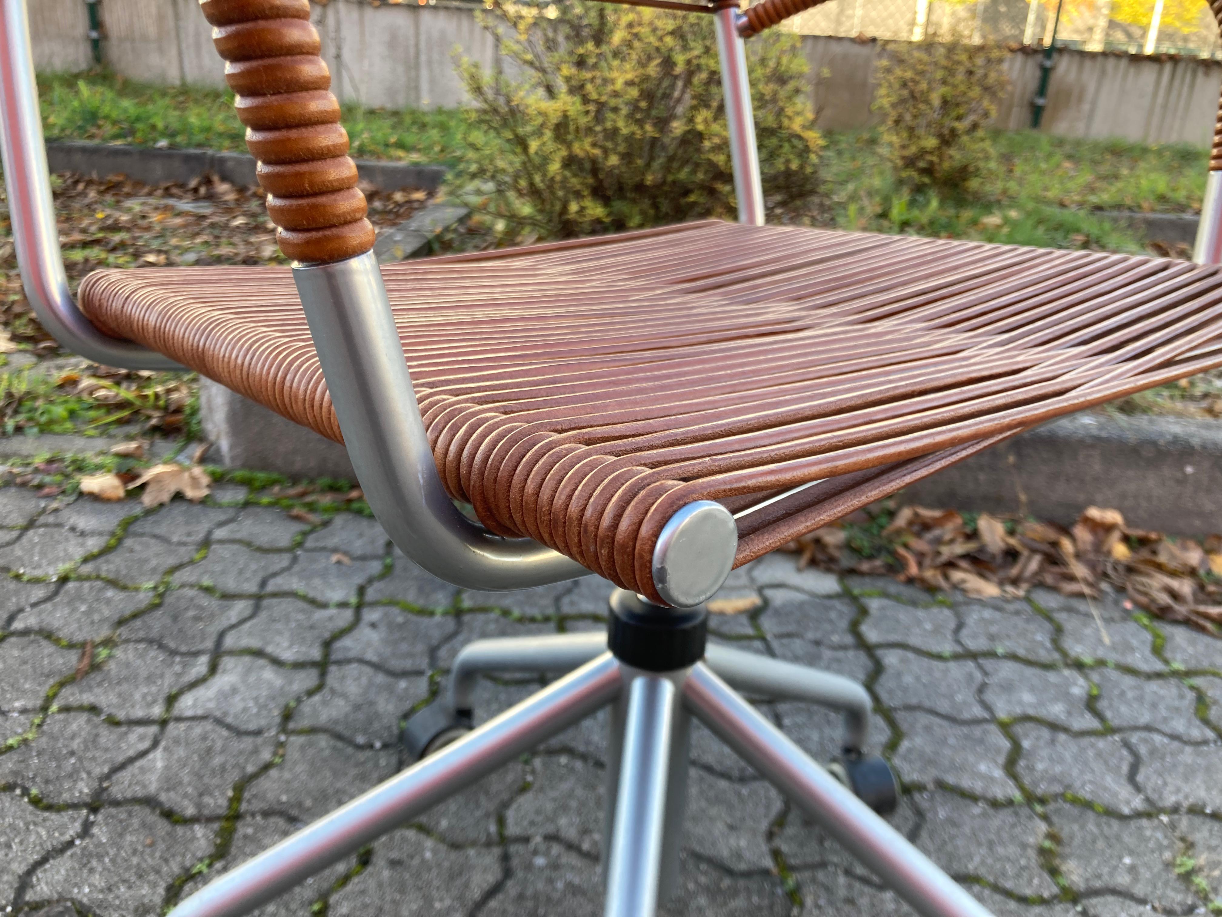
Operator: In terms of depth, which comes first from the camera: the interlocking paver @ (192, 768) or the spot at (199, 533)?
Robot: The interlocking paver @ (192, 768)
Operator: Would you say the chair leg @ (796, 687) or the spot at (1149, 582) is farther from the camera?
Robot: The spot at (1149, 582)
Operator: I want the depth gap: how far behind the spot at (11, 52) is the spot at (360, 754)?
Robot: Approximately 36.1 cm
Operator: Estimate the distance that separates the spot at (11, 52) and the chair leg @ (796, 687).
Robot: Approximately 78.9 cm
